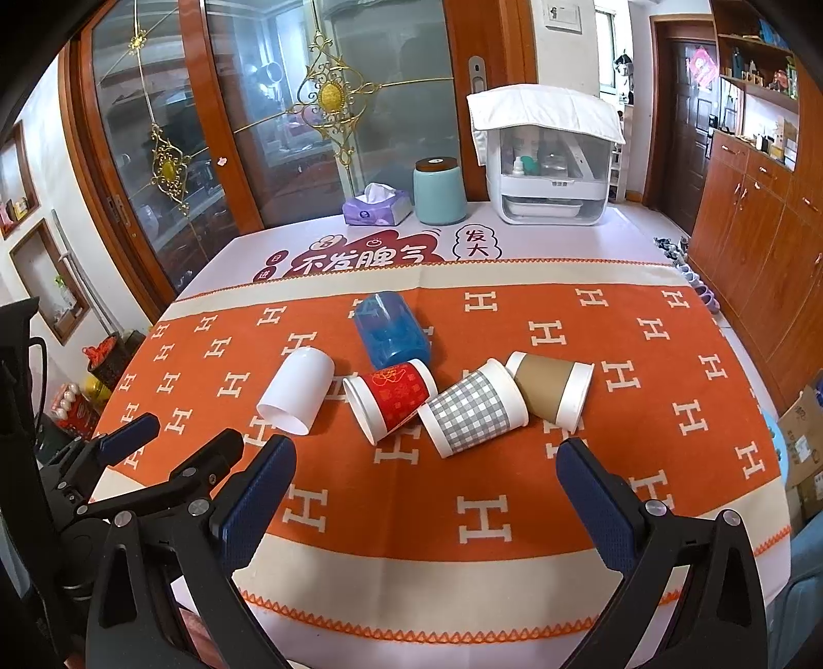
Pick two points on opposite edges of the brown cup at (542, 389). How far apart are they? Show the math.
Physical size ≈ 5.8 cm
Endpoints: (535, 415), (552, 358)
Apparent size = √((552 − 535)² + (415 − 358)²) = 59 px
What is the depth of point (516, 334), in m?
0.410
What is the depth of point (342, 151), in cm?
69.5
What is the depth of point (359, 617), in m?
0.203
